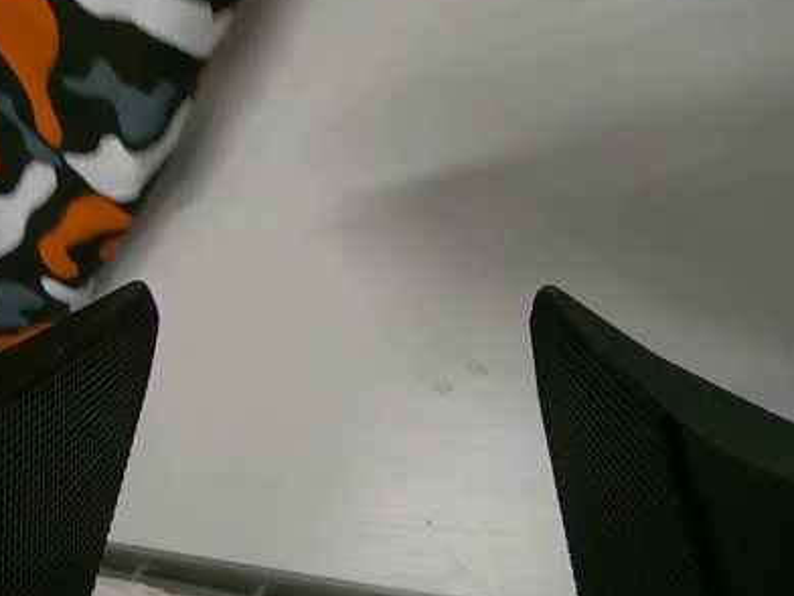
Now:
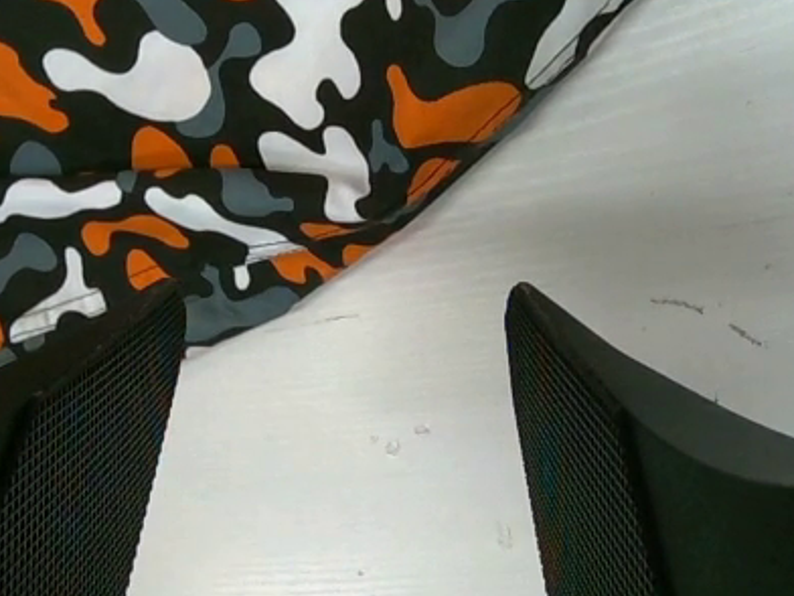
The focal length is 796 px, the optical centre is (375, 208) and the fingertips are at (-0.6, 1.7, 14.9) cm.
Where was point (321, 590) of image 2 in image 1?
[390, 535]
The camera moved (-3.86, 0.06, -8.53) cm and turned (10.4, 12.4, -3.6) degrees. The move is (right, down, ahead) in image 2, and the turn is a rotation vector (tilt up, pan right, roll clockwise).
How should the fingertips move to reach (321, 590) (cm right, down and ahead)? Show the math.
Match in image 1: (390, 535)
Lens distortion: small
With the camera's turn undone = (390, 535) rotated by (-10.4, -12.4, 3.6) degrees = (179, 725)
Parallax in x = 179 − 321 = -142 px
Pixels from centre = 179 − 375 = -196 px
Depth = (focal length × move right − pixels from centre × move ahead) ÷ parallax = (796 × (-3.86) − (-196) × (-8.53)) ÷ (-142) = (-3072.56 − 1671.88) ÷ (-142) = -4744.44 ÷ (-142) = 33.4 cm
Right of the camera ≈ -2.3 cm
Down from the camera ≈ 16.2 cm
From the fingertips = (right, down, depth) − fingertips = (-2.3, 16.2, 33.4) − (-0.6, 1.7, 14.9) = (-1.7, 14.5, 18.5) cm
Would closing now pinch that exact spot? no
